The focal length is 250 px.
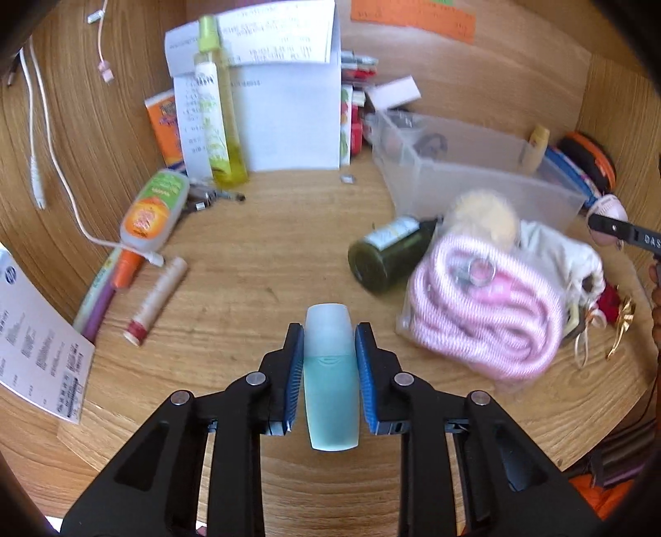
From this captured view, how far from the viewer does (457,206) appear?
0.586ft

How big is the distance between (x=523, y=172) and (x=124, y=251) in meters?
0.539

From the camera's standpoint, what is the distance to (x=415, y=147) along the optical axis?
12.33 inches

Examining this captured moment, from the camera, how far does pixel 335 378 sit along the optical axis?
98mm

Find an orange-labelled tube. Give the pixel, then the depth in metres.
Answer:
[151, 213], 0.206 metres

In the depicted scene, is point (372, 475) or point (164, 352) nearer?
point (372, 475)

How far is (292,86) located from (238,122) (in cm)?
8.2

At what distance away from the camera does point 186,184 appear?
0.247m

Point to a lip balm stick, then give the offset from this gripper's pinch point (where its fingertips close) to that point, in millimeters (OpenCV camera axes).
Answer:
(157, 300), offset (-136, -9, 35)

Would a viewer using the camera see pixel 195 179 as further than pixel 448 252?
Yes

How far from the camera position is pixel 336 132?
279mm

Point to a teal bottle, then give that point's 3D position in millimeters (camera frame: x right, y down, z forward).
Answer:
(331, 384), at (0, 48, 97)

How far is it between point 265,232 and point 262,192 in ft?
0.244

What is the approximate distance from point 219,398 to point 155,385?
112 millimetres

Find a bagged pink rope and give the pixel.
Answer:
(483,314)

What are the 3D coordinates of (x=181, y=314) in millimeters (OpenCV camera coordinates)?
(-114, 36, 170)

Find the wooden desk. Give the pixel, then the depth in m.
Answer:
(256, 264), 0.204 m

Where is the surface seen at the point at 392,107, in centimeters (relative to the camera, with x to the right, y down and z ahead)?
(8.8, -22.6, 30.0)

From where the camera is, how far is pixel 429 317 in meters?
0.133

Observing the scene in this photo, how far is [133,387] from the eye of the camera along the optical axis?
12.6cm

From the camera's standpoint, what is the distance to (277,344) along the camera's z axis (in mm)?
158

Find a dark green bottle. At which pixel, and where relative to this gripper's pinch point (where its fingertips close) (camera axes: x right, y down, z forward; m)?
[388, 252], offset (0.037, -0.044, 0.028)

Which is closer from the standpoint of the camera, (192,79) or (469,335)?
(469,335)
